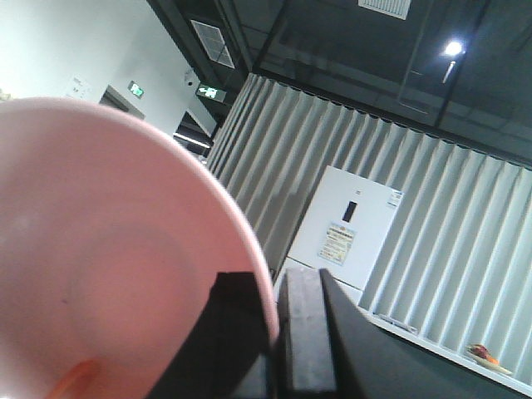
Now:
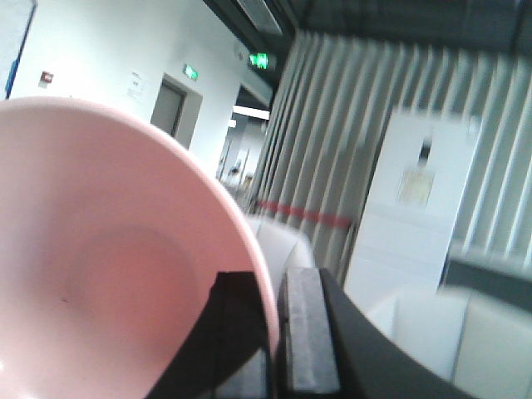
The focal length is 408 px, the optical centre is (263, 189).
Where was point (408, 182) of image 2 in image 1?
[332, 234]
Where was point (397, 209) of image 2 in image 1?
[319, 259]
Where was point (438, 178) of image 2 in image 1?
[360, 235]
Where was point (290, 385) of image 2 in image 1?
on the gripper
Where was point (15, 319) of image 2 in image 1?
out of view
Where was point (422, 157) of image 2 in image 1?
[348, 212]
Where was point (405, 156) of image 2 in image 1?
[333, 209]
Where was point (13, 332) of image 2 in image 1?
out of view
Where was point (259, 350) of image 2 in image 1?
on the gripper
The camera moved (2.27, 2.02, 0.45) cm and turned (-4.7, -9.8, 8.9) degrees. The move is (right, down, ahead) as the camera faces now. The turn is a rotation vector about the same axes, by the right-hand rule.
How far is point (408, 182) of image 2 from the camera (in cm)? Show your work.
Same point in image 1: (332, 234)
Lens distortion: small
Without the rotation = (332, 234) rotated by (4.7, 9.8, -8.9) degrees = (410, 184)
Shift in x = 410 - 408 = 2 px, too small to triangulate
Depth by eye ~ 275.9 cm
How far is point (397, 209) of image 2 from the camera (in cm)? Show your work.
Same point in image 1: (319, 259)
Lens distortion: small
Without the rotation = (319, 259) rotated by (4.7, 9.8, -8.9) degrees = (399, 212)
Shift in y = 212 - 209 = 3 px, too small to triangulate
Depth by eye ~ 277.5 cm
